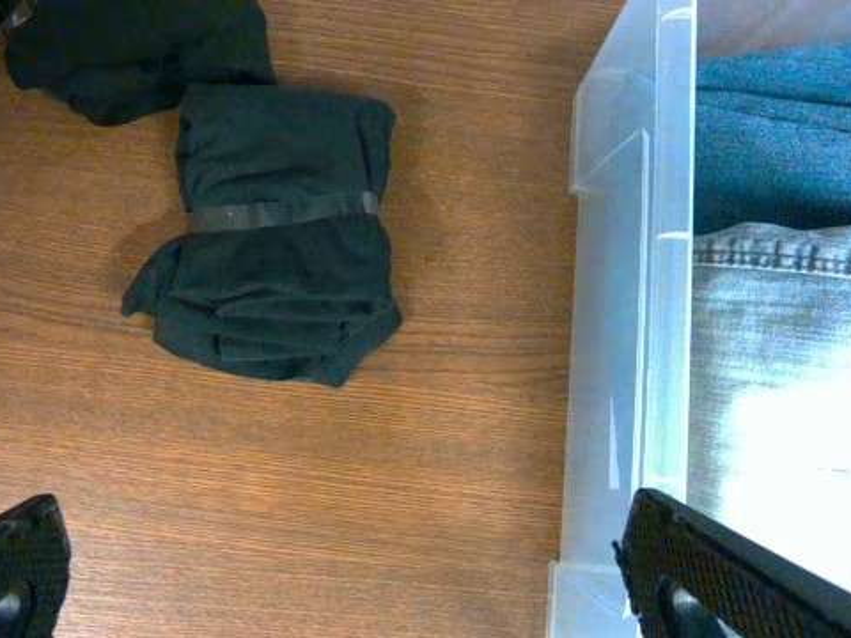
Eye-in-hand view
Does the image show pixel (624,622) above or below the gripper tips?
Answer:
Below.
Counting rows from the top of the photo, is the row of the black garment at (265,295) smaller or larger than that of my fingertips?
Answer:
Smaller.
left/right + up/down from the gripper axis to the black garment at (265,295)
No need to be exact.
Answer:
4cm left, 4cm down.
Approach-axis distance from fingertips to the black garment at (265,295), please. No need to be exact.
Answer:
19cm.
